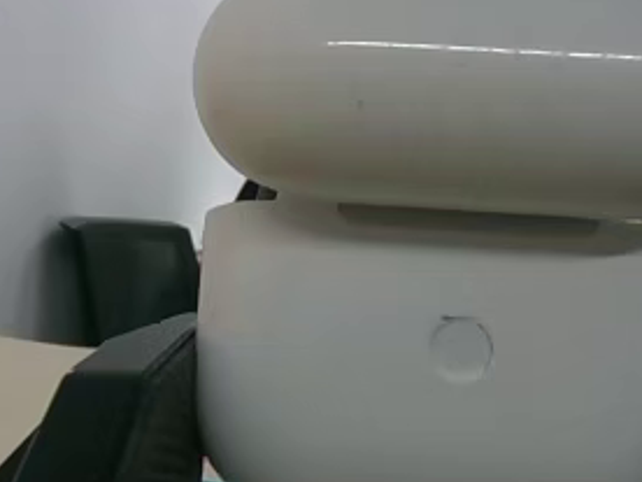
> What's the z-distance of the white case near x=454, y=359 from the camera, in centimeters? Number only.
8
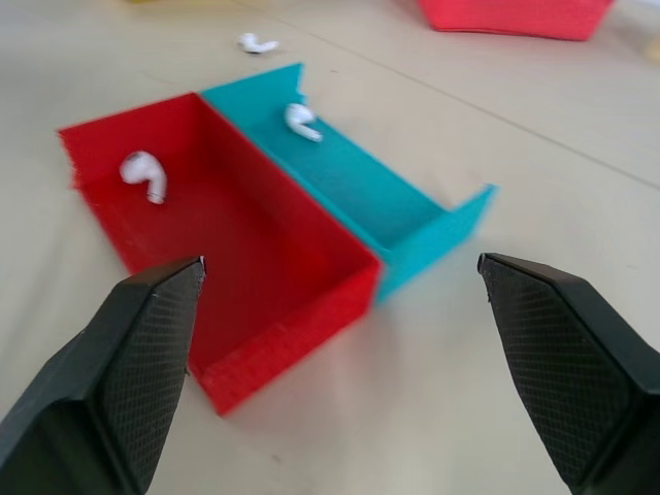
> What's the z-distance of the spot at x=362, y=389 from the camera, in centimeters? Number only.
16
